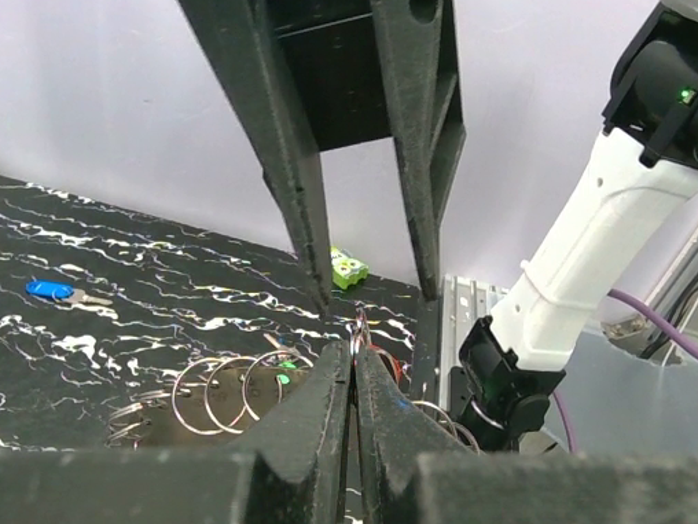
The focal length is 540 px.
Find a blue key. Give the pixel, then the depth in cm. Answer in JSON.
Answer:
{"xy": [51, 288], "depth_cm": 60.9}

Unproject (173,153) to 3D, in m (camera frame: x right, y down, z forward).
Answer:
(-0.238, -0.147, 0.744)

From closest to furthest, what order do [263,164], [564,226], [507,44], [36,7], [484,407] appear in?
1. [263,164]
2. [564,226]
3. [484,407]
4. [507,44]
5. [36,7]

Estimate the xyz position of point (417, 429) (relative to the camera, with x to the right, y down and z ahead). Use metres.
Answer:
(0.011, 0.027, 0.085)

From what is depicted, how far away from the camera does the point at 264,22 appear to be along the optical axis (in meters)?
0.155

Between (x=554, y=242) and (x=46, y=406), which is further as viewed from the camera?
(x=46, y=406)

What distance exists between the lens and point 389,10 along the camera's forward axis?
0.144 metres

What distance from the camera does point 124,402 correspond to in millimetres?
505

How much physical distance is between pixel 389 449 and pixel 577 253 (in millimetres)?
361

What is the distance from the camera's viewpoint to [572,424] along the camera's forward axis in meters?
0.605

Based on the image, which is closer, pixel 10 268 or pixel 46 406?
pixel 46 406

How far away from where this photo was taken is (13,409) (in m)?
0.476

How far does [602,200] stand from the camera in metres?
0.375

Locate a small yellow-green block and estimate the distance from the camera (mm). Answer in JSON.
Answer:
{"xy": [348, 270], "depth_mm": 727}

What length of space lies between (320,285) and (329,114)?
0.232ft

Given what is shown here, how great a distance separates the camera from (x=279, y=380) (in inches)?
22.10

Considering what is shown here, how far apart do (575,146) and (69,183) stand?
69.4 centimetres

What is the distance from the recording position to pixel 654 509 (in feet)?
0.101

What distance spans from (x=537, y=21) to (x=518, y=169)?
0.174m
